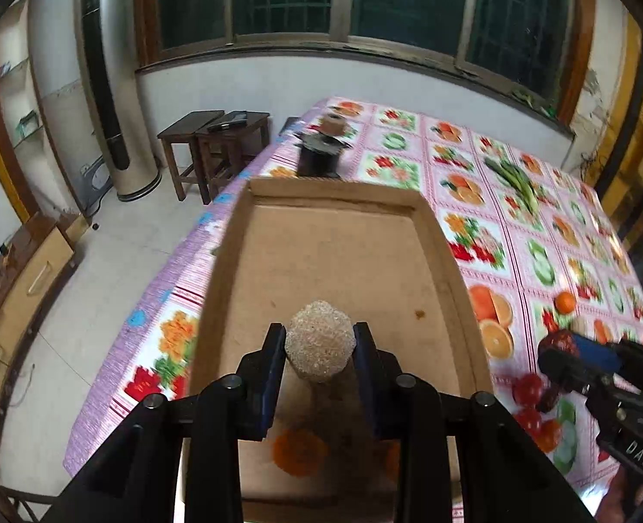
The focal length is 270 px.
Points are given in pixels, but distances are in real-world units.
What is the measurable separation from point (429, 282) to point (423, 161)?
28.0 cm

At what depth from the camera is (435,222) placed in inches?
10.45

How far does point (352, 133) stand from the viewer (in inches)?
18.99

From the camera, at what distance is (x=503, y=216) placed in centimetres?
34.8

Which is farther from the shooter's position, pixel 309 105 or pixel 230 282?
pixel 309 105

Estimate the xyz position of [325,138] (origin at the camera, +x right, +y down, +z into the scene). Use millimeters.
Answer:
(5, -164, 332)

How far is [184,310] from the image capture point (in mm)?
210

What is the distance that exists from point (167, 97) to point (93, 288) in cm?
129.5

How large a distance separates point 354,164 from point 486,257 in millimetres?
243

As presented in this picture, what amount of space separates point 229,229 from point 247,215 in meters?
0.052

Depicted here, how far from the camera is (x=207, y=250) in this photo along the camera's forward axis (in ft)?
0.842

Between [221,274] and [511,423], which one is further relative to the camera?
[221,274]

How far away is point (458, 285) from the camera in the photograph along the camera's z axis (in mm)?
218

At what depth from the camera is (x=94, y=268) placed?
1117 mm

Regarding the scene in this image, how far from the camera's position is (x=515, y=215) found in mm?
355

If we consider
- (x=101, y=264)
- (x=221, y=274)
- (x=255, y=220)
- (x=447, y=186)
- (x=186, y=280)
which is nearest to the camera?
(x=221, y=274)

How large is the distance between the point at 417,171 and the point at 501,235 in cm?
17.1

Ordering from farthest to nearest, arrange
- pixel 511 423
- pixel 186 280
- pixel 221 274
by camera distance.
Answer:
pixel 186 280, pixel 221 274, pixel 511 423

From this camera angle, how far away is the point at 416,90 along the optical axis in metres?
1.062

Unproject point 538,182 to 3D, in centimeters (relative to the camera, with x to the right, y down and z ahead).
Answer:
(51.6, -18.8, 45.9)

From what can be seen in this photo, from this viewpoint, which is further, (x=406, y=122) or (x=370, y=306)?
(x=406, y=122)

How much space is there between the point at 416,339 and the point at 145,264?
4.539 ft

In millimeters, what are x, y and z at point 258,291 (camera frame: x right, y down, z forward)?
(-55, 26, 228)
